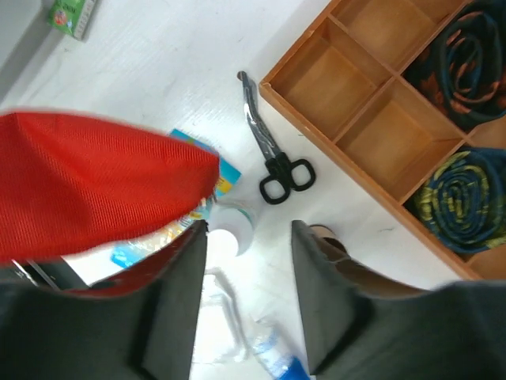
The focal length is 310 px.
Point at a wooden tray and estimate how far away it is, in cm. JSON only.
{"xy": [337, 85], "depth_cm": 32.3}
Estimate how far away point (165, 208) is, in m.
0.146
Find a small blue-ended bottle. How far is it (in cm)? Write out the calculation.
Pixel: (269, 347)
Edge pixels: (262, 364), (287, 346)
Size in the image = sqrt((287 - 262)^2 + (364 - 346)^2) = 31 px
Actual size: about 3.2 cm
Distance = focal length * actual size / size in the image = 310 * 3.2 / 31 = 32.0 cm
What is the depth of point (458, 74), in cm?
26.5
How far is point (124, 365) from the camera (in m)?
0.059
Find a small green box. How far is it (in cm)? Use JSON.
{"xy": [69, 15], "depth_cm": 32.4}
